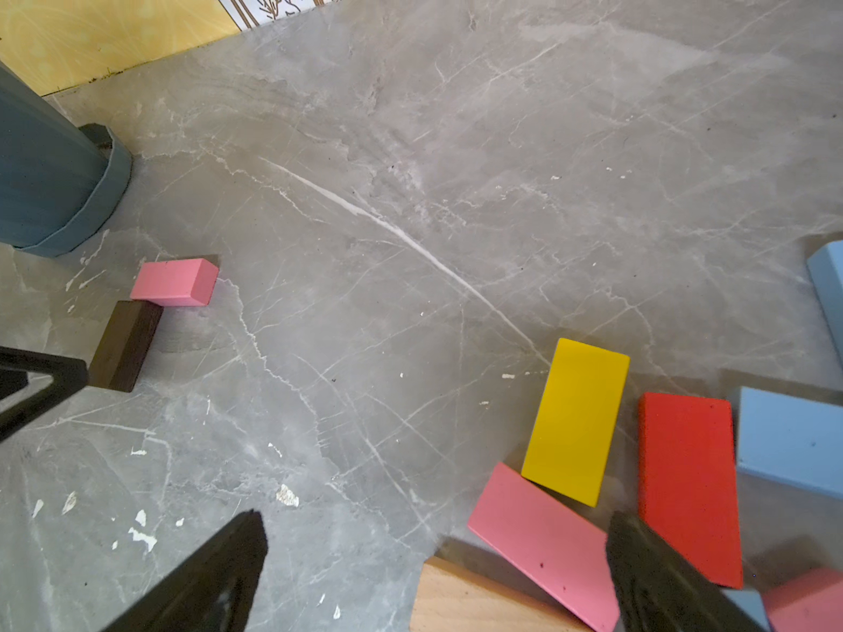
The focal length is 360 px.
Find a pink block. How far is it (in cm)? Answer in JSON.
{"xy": [554, 546], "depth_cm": 14.4}
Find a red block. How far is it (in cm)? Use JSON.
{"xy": [687, 456], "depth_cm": 14.0}
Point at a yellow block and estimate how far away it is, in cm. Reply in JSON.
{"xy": [565, 461], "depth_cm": 15.3}
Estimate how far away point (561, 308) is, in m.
0.189
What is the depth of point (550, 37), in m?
0.256
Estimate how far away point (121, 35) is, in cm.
42.8
